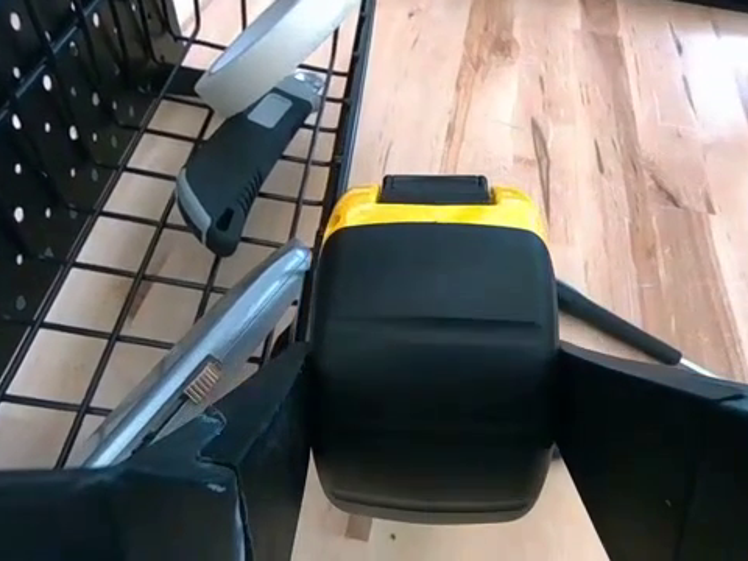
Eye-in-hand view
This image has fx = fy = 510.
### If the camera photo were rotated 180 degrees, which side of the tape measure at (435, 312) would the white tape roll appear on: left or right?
right

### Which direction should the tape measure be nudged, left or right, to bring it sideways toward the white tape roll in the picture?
left

